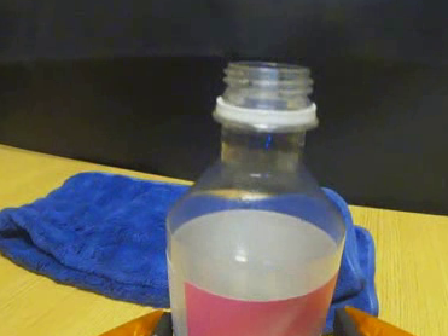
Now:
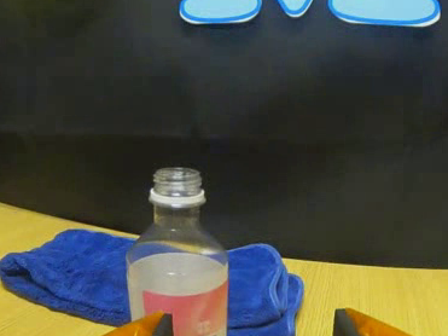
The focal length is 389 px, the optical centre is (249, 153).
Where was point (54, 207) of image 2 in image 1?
[65, 146]
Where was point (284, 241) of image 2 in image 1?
[339, 185]
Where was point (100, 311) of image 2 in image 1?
[120, 284]
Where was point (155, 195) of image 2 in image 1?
[225, 106]
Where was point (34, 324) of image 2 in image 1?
[34, 305]
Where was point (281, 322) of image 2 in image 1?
[363, 294]
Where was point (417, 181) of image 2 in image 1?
out of view
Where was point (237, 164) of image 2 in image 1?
hidden
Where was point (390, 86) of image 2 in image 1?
out of view
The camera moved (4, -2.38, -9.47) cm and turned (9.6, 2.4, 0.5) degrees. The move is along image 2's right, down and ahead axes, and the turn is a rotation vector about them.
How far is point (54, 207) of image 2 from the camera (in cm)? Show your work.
Same point in image 1: (65, 146)
Lens distortion: too large to triangulate
Depth ≈ 64.0 cm
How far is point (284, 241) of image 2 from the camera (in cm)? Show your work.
Same point in image 1: (339, 185)
Lens distortion: too large to triangulate
Depth ≈ 53.8 cm
